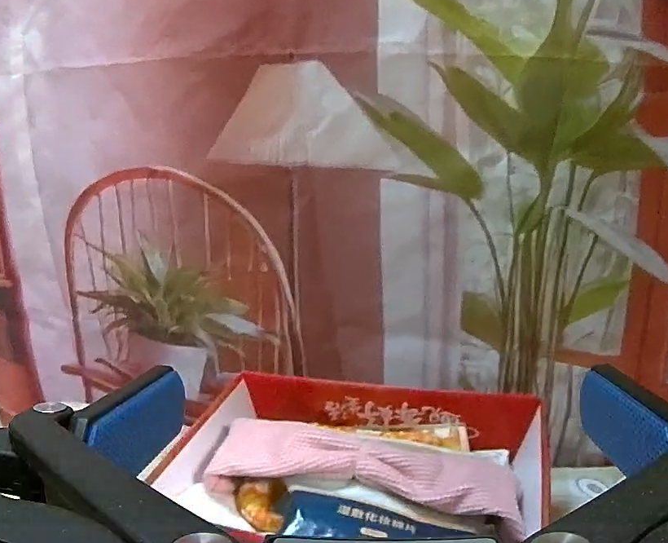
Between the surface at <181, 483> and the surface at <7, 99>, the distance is 73.3 centimetres.
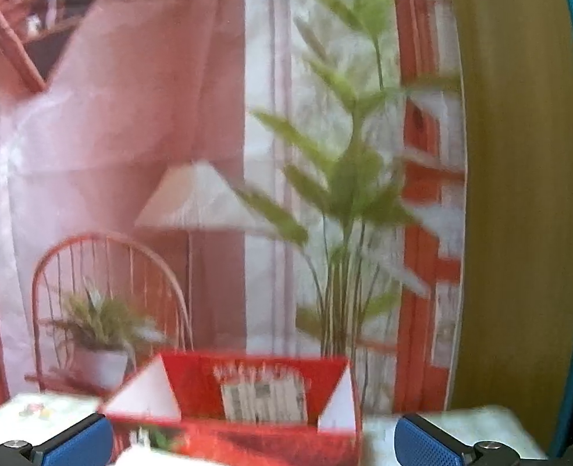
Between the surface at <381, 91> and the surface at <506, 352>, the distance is 54.7 centimetres.
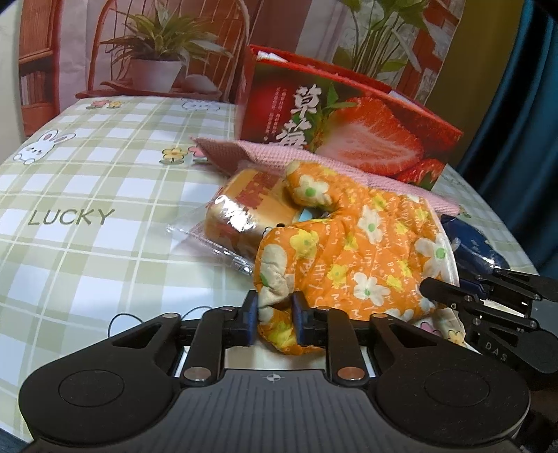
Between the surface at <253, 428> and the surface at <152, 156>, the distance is 29.7 centimetres.
